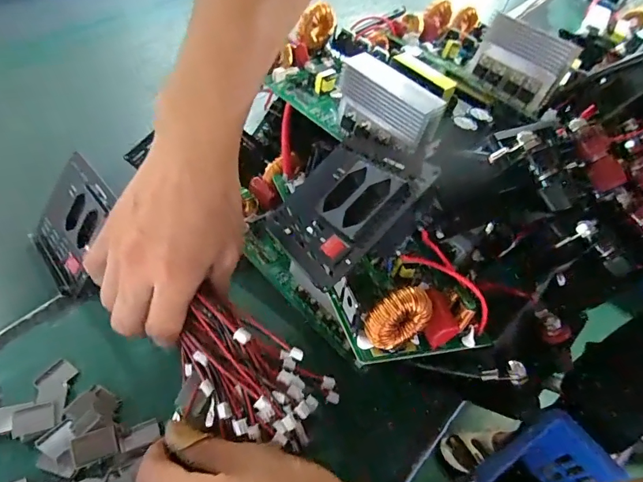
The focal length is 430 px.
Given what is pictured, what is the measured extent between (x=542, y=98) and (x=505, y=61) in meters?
0.04

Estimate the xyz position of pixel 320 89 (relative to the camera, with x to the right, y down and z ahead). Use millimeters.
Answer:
(-1, -118, 341)

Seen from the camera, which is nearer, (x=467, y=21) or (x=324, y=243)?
(x=324, y=243)

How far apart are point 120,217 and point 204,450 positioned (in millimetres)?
149

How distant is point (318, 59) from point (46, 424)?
1.129 ft

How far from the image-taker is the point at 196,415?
0.873 feet

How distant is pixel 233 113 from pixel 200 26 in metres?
0.06

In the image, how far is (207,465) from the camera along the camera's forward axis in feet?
0.74

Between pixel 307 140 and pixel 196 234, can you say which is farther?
pixel 307 140

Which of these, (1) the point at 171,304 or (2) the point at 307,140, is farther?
(2) the point at 307,140

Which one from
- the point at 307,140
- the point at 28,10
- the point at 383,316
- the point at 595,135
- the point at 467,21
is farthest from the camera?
the point at 28,10

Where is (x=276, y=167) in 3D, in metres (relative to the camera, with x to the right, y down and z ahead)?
(-0.040, -0.064, 0.375)

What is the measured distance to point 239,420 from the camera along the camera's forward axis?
0.810 ft

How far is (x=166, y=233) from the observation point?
0.785ft

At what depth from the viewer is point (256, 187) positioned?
0.38 m

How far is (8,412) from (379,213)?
0.886ft

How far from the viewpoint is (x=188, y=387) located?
27.3cm

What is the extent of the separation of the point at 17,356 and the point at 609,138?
463mm

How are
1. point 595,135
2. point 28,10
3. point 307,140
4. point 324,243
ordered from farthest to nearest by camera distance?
1. point 28,10
2. point 307,140
3. point 595,135
4. point 324,243

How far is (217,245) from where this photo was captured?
25.8 centimetres

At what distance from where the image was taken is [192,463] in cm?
22.7

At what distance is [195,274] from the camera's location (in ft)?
0.83

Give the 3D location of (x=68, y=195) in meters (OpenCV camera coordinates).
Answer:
(-0.213, -0.038, 0.356)
